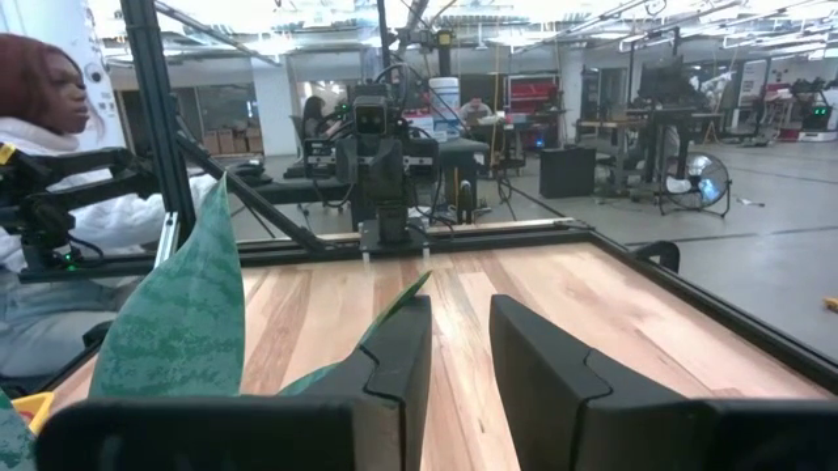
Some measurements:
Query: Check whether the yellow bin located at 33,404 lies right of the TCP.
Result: No
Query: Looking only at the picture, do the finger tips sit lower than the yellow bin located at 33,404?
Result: No
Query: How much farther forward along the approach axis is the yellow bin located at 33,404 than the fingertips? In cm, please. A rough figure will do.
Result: About 16 centimeters
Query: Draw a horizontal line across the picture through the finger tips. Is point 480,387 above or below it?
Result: Below
